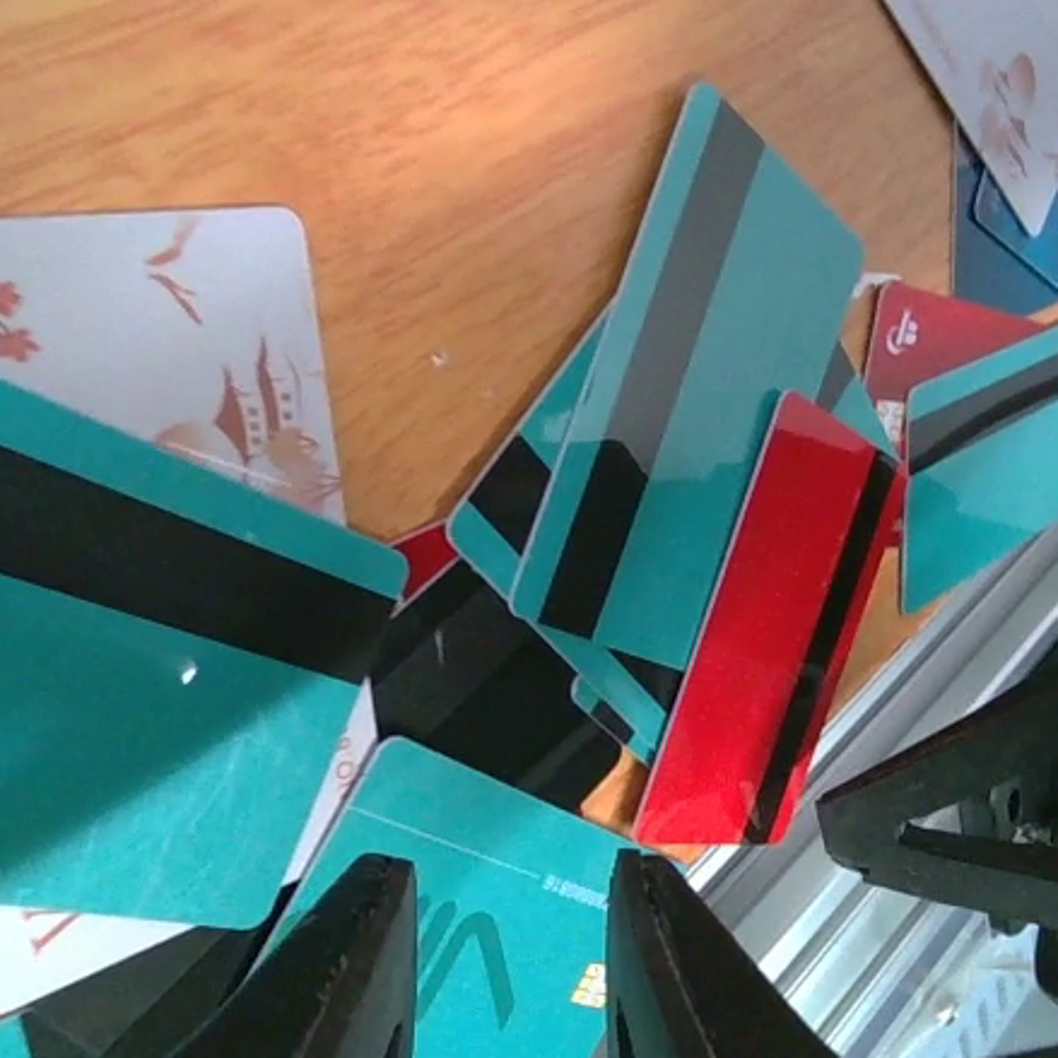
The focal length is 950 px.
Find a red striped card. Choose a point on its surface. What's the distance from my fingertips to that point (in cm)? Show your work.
Where the fingertips would meet: at (512, 905), depth: about 9.5 cm
Red striped card: at (789, 601), depth: about 18.4 cm
Forward = object depth - fingertip depth = 18.4 - 9.5 = 8.9 cm
Right of the fingertips: about 5.5 cm
Down from the fingertips: about -2.8 cm
Straight-line distance = sqrt(forward^2 + right^2 + down^2) = sqrt(8.9^2 + 5.5^2 + (-2.8)^2) = 10.8 cm
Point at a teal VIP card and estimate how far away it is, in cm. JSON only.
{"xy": [61, 663], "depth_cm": 10.3}
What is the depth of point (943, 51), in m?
0.178
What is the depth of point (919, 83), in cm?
17.7
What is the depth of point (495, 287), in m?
0.130
